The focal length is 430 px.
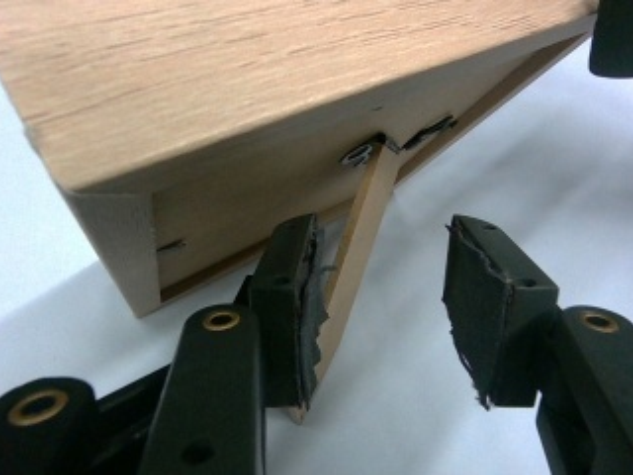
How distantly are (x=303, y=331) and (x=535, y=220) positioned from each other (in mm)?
161

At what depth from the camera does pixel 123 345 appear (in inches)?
5.86

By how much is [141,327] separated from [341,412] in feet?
0.245

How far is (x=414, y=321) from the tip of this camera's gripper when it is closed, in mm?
59

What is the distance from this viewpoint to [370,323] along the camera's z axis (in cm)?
16.0

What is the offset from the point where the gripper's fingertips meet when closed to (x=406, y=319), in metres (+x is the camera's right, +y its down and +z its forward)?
(0.017, 0.024, 0.050)

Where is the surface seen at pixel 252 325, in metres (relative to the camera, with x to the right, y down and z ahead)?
(-0.010, 0.014, 0.071)

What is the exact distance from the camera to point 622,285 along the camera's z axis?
180mm

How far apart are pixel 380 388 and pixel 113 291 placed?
0.102m

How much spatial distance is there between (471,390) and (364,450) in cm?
4.4

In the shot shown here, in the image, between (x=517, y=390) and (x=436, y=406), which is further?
(x=436, y=406)

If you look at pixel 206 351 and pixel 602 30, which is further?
pixel 602 30

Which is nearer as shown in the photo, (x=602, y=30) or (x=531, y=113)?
(x=602, y=30)

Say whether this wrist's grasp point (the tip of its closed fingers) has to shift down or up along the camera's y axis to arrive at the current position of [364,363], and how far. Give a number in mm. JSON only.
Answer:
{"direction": "down", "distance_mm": 37}

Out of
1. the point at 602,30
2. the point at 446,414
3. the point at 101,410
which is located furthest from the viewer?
the point at 446,414

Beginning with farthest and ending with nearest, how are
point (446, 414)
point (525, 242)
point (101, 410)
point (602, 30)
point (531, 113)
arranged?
point (531, 113)
point (525, 242)
point (446, 414)
point (602, 30)
point (101, 410)

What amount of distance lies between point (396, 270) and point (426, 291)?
1.5cm

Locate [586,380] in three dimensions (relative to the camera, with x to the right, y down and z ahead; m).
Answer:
(0.037, 0.020, 0.056)

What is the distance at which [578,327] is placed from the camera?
0.210ft

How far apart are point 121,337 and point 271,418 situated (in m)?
0.059

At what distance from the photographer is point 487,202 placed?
0.667ft

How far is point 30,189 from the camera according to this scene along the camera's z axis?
0.603 feet

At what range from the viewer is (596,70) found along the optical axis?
92mm

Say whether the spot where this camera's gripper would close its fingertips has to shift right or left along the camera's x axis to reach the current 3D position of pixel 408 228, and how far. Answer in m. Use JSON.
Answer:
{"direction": "right", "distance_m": 0.024}

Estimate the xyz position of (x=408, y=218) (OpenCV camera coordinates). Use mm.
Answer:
(42, -8, 192)

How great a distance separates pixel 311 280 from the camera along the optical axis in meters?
0.091

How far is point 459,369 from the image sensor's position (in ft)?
0.498
